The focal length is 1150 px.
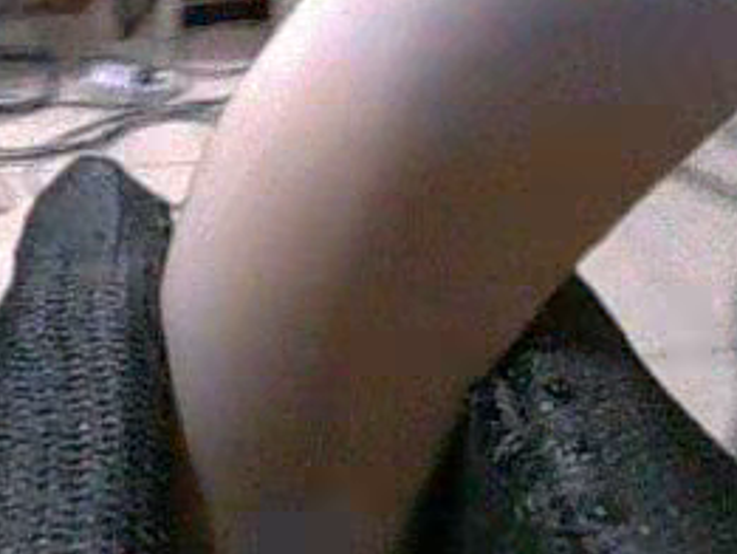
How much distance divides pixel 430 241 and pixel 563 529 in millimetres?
16

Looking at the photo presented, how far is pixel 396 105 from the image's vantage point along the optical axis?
0.206 feet

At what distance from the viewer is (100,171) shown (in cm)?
8.9

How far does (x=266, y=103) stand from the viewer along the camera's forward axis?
6.9cm

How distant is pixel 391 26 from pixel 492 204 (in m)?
0.011

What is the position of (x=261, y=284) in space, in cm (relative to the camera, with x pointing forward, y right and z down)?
(6.8, -0.6, 0.0)

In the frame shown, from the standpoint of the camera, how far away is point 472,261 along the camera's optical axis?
66mm

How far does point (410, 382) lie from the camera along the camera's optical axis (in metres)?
0.070

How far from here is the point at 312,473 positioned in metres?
0.072

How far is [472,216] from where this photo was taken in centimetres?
6.5

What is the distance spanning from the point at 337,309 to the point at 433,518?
0.017 meters

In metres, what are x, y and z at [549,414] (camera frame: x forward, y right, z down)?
(0.067, 0.010, 0.007)

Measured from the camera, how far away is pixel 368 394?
7.0 centimetres

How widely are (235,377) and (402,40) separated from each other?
0.023m

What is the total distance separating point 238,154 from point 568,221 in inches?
0.77

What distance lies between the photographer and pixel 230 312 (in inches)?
2.73

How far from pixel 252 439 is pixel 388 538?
0.011 meters

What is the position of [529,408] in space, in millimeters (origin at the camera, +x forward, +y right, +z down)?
(69, 9, 7)
